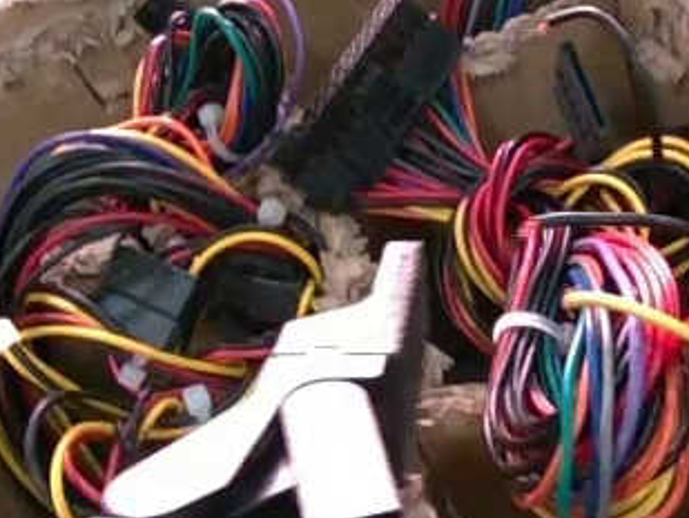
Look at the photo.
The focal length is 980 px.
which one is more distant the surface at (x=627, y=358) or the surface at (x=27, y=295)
The surface at (x=27, y=295)
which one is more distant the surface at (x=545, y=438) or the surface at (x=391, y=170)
The surface at (x=391, y=170)
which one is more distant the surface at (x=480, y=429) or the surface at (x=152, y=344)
The surface at (x=152, y=344)
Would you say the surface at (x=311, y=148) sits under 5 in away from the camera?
No
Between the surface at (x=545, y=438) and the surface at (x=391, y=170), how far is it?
3.4 in
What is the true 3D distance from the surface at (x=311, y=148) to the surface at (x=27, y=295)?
2.6 in
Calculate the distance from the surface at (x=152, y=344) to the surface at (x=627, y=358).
4.0 in
